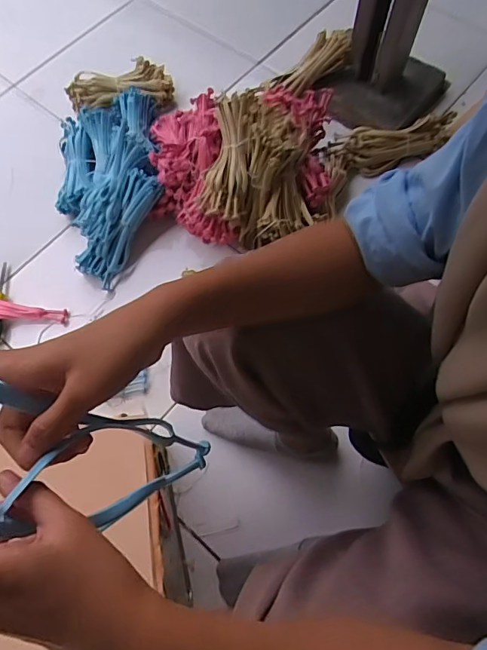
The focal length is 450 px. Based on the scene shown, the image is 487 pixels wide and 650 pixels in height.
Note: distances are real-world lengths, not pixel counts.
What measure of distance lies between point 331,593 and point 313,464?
0.376 m

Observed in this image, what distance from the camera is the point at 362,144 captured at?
835 mm

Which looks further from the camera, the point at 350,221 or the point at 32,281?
the point at 32,281

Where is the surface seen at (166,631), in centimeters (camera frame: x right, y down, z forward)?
(-3.8, 15.3, 22.8)

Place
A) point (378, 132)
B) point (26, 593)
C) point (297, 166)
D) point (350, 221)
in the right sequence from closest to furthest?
point (26, 593) < point (350, 221) < point (297, 166) < point (378, 132)

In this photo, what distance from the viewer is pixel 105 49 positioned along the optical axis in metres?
1.164

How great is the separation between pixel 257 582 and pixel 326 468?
1.173ft

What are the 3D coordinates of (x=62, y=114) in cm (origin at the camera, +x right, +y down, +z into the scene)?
(-40.6, -47.2, 102.3)

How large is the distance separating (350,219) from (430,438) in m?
0.230

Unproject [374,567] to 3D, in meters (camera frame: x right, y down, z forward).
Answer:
(0.103, 0.190, 0.357)

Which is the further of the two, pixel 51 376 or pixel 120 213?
pixel 120 213

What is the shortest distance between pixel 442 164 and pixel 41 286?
74.2 cm

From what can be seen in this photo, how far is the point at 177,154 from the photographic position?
2.579ft

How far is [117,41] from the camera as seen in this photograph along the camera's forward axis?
3.877 ft

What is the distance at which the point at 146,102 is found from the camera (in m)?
0.901

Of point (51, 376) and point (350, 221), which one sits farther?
point (350, 221)

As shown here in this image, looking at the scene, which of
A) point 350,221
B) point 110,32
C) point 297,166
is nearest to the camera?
point 350,221

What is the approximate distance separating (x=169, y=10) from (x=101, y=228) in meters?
0.776

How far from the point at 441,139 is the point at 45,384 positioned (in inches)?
33.72

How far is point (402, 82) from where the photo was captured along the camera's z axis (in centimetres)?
89.2

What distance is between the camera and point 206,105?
83.3 cm

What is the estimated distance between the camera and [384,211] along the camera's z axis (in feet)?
1.090

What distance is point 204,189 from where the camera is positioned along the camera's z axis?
28.76 inches
